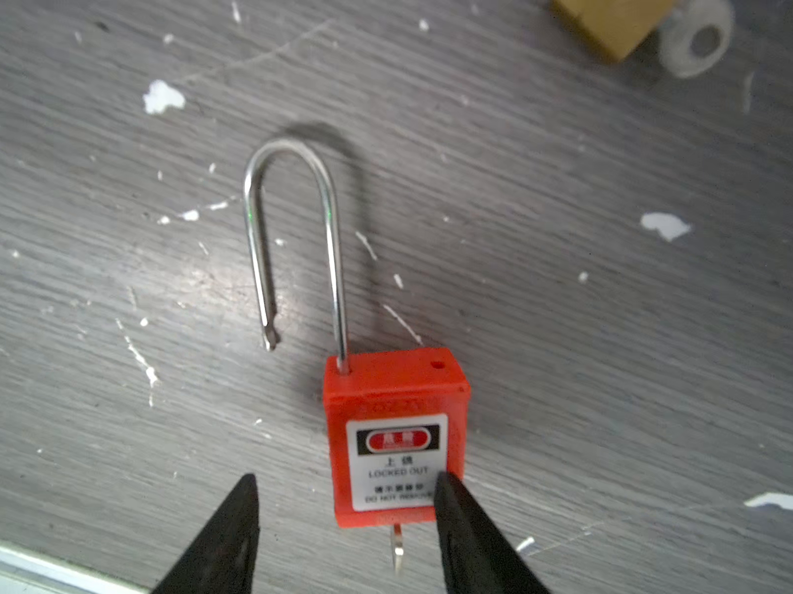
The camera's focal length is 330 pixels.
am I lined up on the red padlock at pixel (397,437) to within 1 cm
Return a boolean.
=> False
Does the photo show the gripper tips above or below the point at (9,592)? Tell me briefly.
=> In the photo, the gripper tips are above the point at (9,592).
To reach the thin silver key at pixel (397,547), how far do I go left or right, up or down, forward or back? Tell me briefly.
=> Approximately 1.8 cm right, 4.0 cm down and 0.7 cm forward.
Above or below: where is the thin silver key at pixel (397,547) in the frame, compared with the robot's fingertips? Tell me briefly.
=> In the frame, the thin silver key at pixel (397,547) is below the robot's fingertips.
